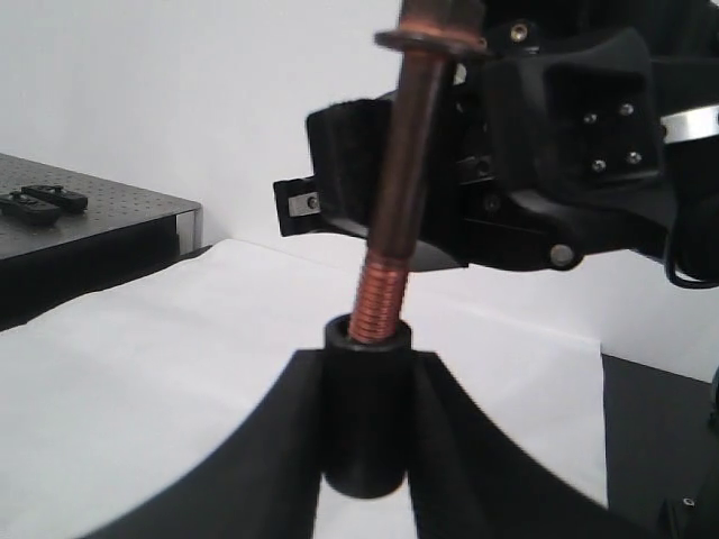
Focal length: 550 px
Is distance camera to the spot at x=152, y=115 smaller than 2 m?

Yes.

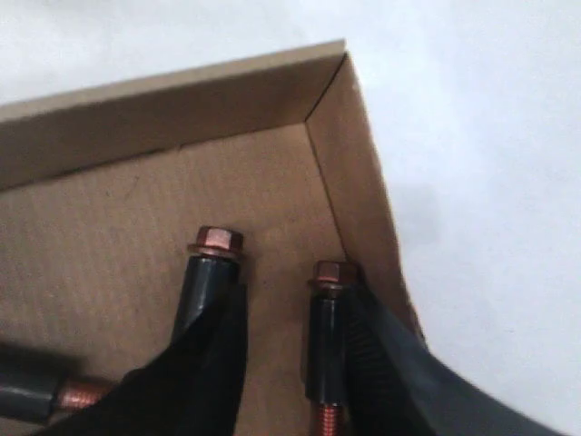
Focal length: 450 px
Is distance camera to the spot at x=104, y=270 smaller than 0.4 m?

Yes.

